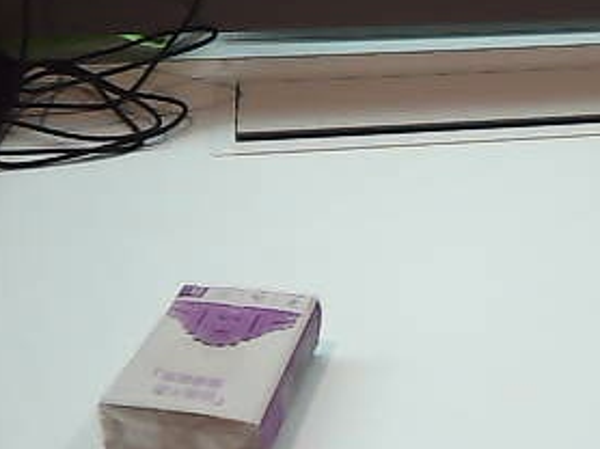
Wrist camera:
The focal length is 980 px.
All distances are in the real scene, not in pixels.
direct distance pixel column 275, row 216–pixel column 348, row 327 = 106 mm.
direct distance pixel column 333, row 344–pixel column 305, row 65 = 329 mm.
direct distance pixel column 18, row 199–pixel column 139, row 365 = 211 mm.
